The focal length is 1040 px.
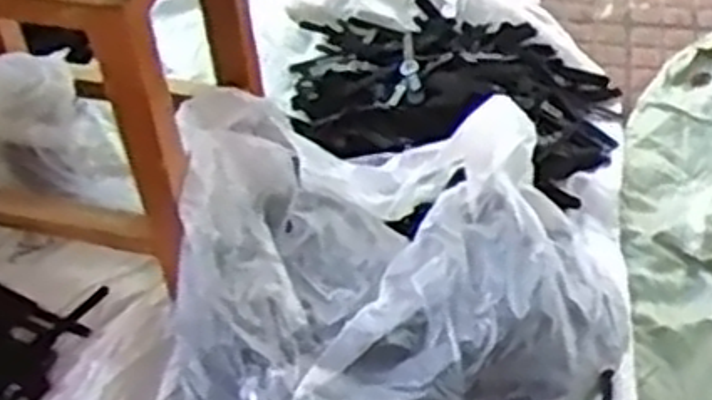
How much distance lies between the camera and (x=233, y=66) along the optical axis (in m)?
1.035

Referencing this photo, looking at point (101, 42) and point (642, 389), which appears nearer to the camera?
point (101, 42)

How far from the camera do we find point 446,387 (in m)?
0.832

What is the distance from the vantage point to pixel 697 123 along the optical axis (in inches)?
44.96

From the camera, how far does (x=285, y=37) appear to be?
1256 millimetres

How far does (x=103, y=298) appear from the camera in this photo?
3.360 feet

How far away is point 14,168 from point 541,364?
0.529 m

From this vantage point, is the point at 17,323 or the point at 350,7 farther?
the point at 350,7

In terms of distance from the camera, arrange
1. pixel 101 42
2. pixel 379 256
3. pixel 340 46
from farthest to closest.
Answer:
pixel 340 46
pixel 379 256
pixel 101 42

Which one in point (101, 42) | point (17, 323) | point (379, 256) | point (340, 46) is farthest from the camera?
point (340, 46)

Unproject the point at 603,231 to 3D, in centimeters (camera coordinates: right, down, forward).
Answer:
(25.1, 3.2, 104.8)

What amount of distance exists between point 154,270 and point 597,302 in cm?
44.0

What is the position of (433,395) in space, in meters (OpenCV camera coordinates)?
(0.061, 0.155, 0.830)

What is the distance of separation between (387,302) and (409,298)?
0.020 meters

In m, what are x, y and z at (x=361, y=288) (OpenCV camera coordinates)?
(0.005, 0.075, 0.881)

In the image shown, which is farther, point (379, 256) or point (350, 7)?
point (350, 7)

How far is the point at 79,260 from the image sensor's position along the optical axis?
107.4 centimetres

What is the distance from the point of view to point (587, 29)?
129.1 centimetres

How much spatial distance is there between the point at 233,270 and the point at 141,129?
0.142 m

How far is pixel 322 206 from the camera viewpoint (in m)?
0.959

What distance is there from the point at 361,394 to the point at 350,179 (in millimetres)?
220

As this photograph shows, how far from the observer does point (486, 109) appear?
2.878 ft
